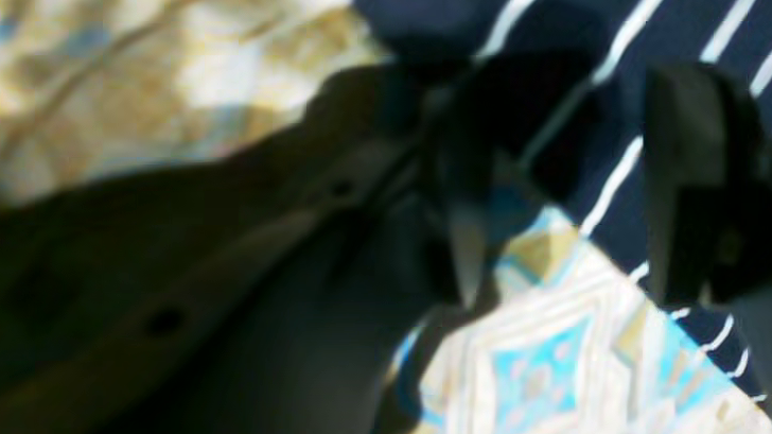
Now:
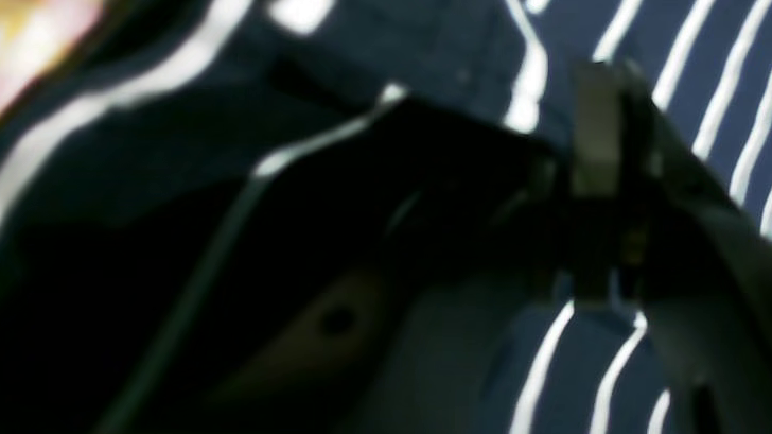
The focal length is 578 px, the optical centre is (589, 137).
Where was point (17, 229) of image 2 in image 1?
moved
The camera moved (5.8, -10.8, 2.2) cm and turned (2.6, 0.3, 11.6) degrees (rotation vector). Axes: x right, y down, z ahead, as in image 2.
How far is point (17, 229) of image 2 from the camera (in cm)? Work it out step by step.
Match in image 1: it moved, so can't triangulate
Depth ≈ 7.7 cm
